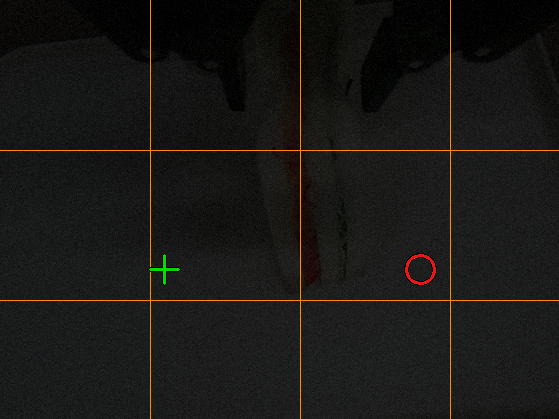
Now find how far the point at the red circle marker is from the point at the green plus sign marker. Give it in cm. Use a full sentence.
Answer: A string stretched from the point at the green plus sign marker to the point at the red circle marker would measure 15.2 centimetres.
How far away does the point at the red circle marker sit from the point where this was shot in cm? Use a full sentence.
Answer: The z-distance from the camera to the point at the red circle marker is 19.8 centimetres.
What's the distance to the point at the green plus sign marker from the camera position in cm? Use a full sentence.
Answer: The camera is separated from the point at the green plus sign marker by 20.5 centimetres.
